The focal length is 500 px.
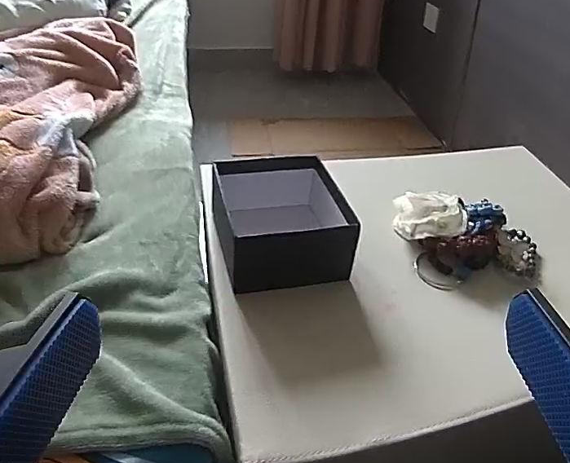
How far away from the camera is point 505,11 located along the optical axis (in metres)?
1.164

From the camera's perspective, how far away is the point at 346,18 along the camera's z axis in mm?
1873

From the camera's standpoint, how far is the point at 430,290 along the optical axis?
1.432 feet

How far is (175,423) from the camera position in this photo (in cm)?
31.2

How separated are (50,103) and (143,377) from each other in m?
0.364

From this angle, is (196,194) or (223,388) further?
(196,194)

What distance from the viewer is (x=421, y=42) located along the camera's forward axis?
167.1 centimetres

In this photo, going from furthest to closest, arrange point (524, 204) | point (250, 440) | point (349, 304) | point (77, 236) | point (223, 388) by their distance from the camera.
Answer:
point (524, 204) → point (77, 236) → point (349, 304) → point (223, 388) → point (250, 440)

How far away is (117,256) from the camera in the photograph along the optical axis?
0.444 metres

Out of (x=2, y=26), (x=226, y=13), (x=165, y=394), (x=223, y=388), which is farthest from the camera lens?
(x=226, y=13)

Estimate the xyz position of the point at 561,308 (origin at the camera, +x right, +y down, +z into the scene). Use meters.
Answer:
(0.253, 0.080, 0.413)

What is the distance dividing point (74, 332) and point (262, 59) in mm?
2055

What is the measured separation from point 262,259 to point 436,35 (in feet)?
4.725

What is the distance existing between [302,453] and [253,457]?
0.031 metres

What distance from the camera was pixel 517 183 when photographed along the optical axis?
1.907 ft

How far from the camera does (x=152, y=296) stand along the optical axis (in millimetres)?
412

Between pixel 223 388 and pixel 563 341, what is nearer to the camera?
pixel 563 341

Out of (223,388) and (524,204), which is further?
(524,204)

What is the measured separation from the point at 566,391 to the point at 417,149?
1575 mm

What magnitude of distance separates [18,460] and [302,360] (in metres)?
0.300

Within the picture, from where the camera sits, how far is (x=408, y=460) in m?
0.333

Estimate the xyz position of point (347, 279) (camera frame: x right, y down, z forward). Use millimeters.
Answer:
(55, 43, 443)

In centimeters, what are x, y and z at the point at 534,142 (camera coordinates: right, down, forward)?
(62.5, -20.7, 113.2)
